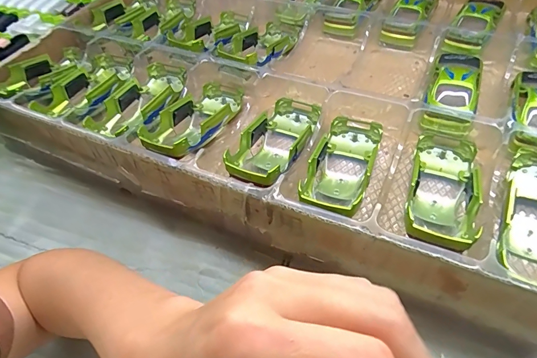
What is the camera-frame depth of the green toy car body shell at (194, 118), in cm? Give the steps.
Edges: (145, 148), (241, 92)
Physical size parallel to the image plane ≈ 12.0 cm
Apparent size = √((241 − 145)² + (148 − 92)²) = 111 px
Focal length ≈ 350 px
Distance = focal length × physical size / apparent size = 350 × 12.0 / 111 = 37.8 cm
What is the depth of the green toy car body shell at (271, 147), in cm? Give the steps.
Edges: (306, 103), (239, 179)
Physical size parallel to the image plane ≈ 10.2 cm
Apparent size = √((306 − 239)² + (179 − 103)²) = 101 px
Distance = focal length × physical size / apparent size = 350 × 10.2 / 101 = 35.3 cm
